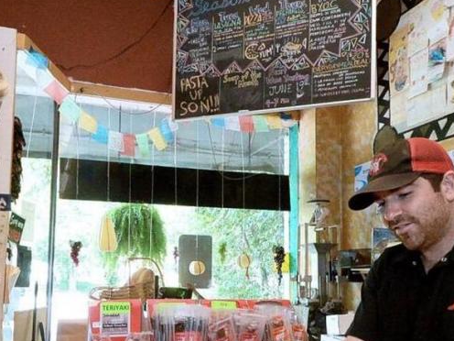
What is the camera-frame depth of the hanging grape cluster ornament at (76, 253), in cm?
409.8
